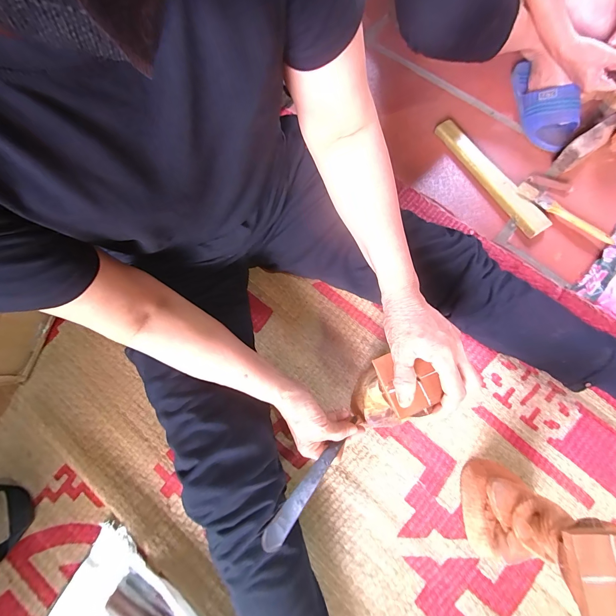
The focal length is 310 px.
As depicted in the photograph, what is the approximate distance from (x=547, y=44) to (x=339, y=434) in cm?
75.5

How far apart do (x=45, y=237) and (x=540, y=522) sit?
560 millimetres

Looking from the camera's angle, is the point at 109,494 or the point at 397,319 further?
the point at 109,494

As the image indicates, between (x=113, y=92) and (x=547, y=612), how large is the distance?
0.710m

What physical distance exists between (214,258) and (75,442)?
14.38 inches

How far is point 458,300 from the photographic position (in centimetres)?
43.4

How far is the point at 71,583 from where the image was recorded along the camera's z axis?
1.359ft

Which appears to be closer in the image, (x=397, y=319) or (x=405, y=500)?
(x=397, y=319)

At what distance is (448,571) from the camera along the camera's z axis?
42.3 centimetres

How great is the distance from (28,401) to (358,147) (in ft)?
2.049

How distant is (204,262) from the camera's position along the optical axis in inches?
15.87

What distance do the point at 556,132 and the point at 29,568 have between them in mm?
1139

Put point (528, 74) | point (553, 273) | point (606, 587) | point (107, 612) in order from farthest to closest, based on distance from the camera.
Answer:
point (528, 74) > point (553, 273) > point (107, 612) > point (606, 587)

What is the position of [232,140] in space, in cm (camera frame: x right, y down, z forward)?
(-6.1, -13.6, 24.9)

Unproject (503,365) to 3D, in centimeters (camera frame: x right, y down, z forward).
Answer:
(31.2, 9.2, 48.9)

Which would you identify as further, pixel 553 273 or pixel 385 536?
pixel 553 273

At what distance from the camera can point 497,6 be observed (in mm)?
433

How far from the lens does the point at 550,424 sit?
18.17 inches

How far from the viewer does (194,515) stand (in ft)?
1.167

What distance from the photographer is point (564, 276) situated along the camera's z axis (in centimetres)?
53.5

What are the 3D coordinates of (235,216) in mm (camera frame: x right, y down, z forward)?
(-85, -107, 359)

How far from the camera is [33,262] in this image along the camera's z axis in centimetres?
20.5

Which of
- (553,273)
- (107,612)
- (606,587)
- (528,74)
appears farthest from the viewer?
(528,74)
